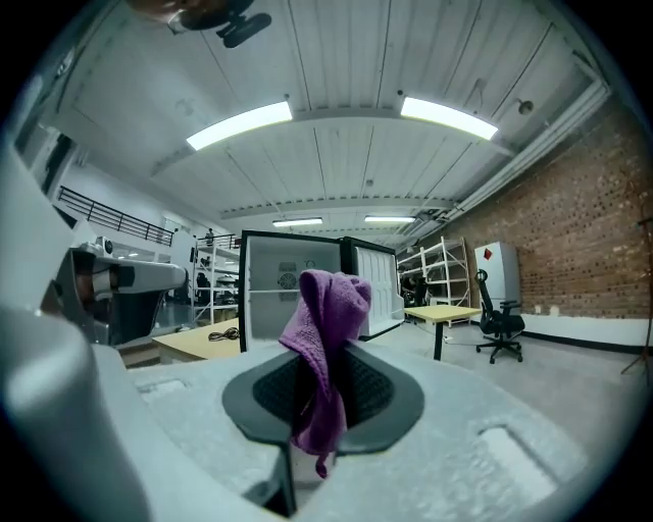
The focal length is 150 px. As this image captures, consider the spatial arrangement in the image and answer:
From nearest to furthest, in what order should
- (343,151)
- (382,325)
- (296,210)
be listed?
1. (382,325)
2. (343,151)
3. (296,210)

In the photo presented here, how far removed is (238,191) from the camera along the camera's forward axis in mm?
2592

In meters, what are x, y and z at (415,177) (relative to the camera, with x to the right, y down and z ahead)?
(1.584, -1.526, 2.351)

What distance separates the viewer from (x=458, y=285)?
8.899 feet

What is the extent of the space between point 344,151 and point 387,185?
115.5 centimetres

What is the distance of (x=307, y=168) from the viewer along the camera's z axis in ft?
7.274

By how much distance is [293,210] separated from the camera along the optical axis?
10.648 ft

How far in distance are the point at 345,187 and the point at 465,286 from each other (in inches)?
125.67

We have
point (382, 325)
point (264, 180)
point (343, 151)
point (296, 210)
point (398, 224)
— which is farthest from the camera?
point (398, 224)

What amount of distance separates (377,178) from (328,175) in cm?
87.2

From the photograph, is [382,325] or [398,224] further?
[398,224]

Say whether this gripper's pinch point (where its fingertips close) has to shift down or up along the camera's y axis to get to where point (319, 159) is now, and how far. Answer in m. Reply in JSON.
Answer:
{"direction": "up", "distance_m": 1.586}

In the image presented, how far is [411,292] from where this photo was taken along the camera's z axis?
3443 millimetres

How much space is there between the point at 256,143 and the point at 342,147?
1.149 m

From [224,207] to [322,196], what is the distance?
2.285 metres

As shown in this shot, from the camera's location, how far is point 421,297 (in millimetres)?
3316

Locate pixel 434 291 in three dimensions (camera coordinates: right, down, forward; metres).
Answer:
(2.682, 0.722, 3.408)

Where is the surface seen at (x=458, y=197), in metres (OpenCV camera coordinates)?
(2.954, -1.476, 2.707)

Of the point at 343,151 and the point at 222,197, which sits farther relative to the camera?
the point at 222,197

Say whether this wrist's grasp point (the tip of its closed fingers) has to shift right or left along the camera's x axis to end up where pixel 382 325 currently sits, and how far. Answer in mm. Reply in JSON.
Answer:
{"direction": "right", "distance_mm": 254}

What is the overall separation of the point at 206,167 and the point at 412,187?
366.7cm

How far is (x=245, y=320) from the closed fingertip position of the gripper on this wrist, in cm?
49.2

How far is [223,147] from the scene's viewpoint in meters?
1.553

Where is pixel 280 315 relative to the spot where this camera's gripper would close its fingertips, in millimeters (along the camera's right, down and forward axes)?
(-217, 197, 579)

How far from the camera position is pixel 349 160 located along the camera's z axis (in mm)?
2066

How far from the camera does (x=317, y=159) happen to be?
80.24 inches

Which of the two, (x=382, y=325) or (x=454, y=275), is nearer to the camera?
(x=382, y=325)
